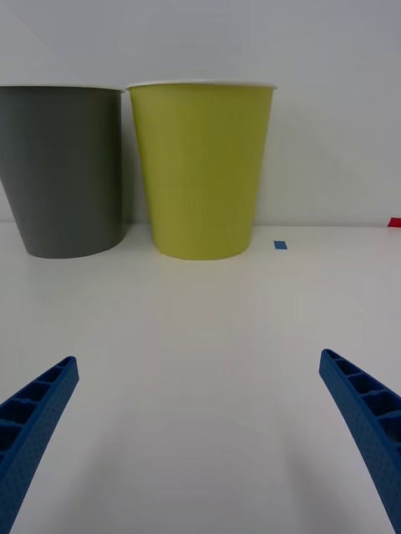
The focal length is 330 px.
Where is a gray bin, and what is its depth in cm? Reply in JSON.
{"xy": [60, 165], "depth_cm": 43.0}
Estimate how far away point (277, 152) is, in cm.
58.2
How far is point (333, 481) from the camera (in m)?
0.191
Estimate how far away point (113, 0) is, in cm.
49.9
